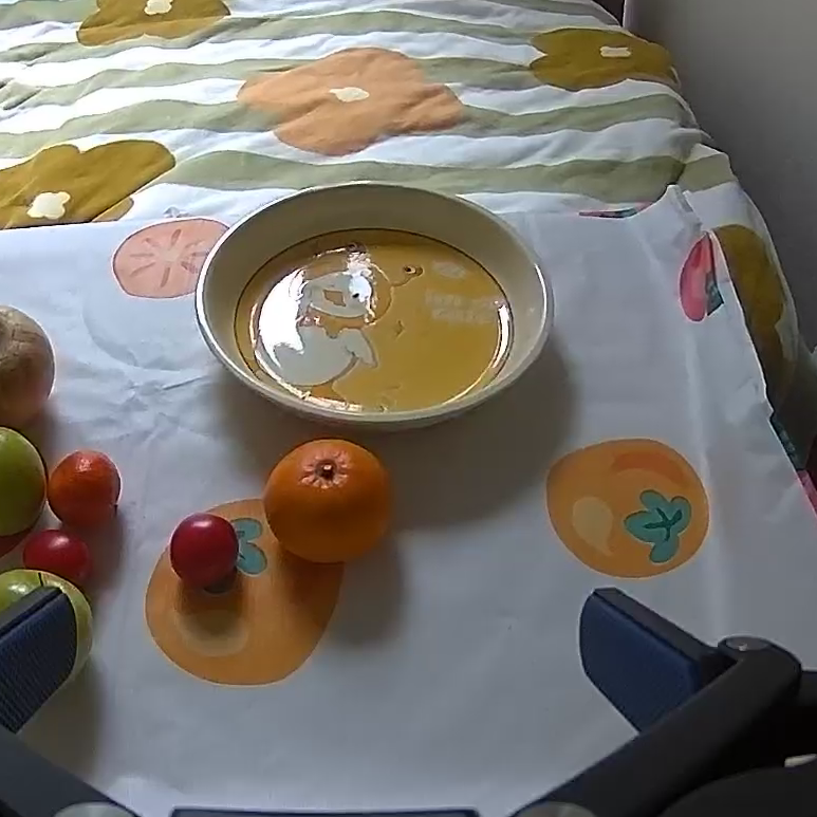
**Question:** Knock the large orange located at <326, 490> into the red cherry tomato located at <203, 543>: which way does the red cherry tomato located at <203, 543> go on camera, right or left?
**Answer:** left

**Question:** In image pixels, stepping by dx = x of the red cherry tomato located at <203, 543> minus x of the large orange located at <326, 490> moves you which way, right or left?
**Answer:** left

